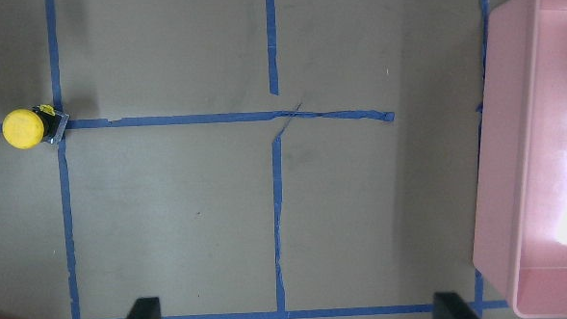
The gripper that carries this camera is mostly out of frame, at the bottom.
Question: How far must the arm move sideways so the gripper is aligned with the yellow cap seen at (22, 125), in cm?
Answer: 24.1 cm left

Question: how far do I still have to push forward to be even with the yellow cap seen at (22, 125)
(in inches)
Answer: roughly 10.6 in

